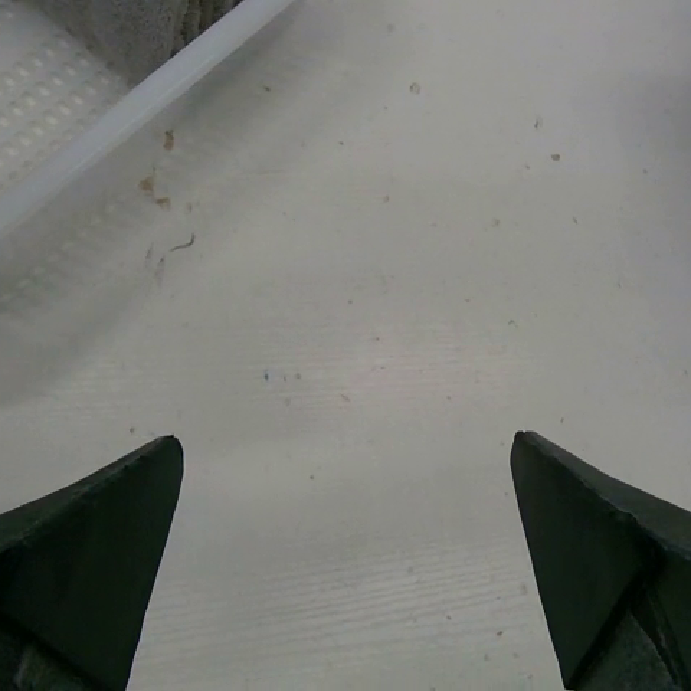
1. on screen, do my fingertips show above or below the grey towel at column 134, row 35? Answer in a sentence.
The fingertips appear below the grey towel at column 134, row 35 in the picture.
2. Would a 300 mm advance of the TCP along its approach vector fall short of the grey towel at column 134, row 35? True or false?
false
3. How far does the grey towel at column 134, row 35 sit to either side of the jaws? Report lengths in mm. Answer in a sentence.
To be in line with the grey towel at column 134, row 35, the fingertips should slide 109 mm left.
